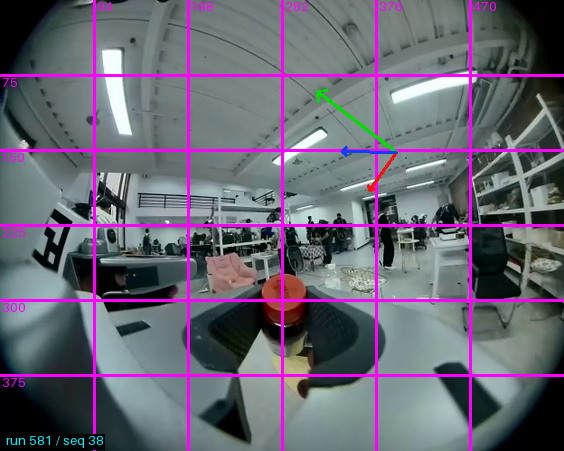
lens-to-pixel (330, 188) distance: 5.2 m
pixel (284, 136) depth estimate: 2.0 m
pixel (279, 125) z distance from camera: 2.0 m
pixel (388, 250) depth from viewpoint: 2.8 m
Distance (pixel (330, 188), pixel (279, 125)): 3.8 m
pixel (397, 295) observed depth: 1.6 m
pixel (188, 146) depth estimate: 2.2 m
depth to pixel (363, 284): 1.4 m
